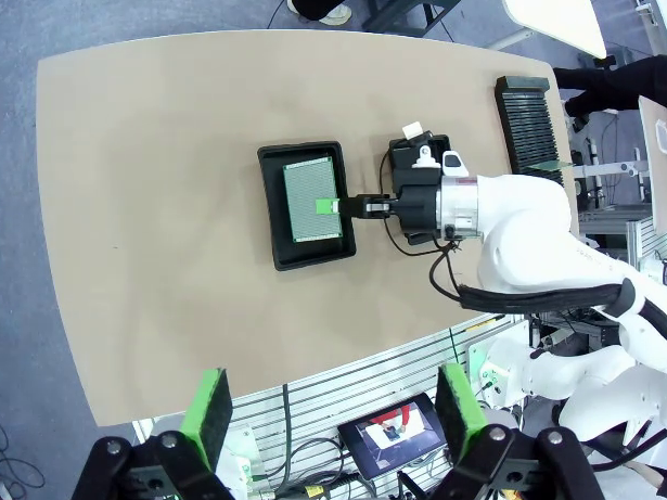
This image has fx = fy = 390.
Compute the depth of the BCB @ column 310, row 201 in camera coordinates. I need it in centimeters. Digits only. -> 59.1
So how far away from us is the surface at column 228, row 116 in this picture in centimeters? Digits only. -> 57.2
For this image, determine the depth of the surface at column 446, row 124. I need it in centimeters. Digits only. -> 74.3
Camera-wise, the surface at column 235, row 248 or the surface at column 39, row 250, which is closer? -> surface at column 235, row 248
